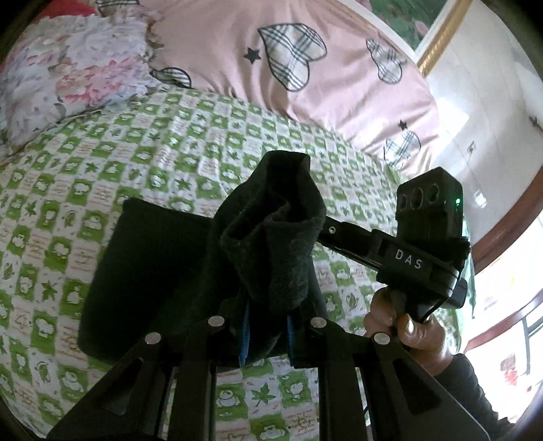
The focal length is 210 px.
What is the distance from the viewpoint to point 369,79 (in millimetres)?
476

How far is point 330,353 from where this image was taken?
0.061 meters

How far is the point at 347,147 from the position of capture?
610 millimetres

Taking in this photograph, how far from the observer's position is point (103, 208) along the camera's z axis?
214 millimetres

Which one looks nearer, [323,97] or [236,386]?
[236,386]

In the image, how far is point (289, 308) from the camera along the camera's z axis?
89 mm

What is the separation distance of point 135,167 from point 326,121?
1.773 ft

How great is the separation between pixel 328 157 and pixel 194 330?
563mm

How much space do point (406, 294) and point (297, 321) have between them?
108mm

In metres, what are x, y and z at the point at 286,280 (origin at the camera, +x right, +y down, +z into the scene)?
(0.008, 0.022, 0.085)

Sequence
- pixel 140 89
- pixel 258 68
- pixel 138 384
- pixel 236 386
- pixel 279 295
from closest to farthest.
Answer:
pixel 138 384, pixel 279 295, pixel 236 386, pixel 140 89, pixel 258 68

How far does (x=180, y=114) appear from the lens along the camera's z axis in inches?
14.51

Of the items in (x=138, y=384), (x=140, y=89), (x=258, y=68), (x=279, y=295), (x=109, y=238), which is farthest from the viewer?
(x=258, y=68)

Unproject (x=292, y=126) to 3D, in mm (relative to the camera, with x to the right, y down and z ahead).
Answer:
(71, -282, 534)

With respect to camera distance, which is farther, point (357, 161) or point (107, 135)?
point (357, 161)

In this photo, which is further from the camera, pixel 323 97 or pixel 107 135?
pixel 323 97

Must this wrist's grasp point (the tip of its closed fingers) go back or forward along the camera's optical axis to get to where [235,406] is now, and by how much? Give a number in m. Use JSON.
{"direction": "forward", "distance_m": 0.025}

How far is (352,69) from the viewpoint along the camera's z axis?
44.4 centimetres

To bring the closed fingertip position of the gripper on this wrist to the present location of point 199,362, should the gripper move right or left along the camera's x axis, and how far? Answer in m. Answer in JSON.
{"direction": "left", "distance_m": 0.022}

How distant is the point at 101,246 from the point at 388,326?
0.310 meters

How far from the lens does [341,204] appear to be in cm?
43.5

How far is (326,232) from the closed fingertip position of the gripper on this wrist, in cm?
5.5

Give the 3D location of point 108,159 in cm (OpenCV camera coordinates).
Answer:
(-25.4, -10.8, 25.0)

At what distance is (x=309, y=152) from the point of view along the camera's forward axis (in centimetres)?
51.4

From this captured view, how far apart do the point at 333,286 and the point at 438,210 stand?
19.7 centimetres

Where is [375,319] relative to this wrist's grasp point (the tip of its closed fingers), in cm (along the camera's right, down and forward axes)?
(9.6, 4.6, 2.4)

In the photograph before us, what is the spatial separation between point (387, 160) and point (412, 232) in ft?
2.263
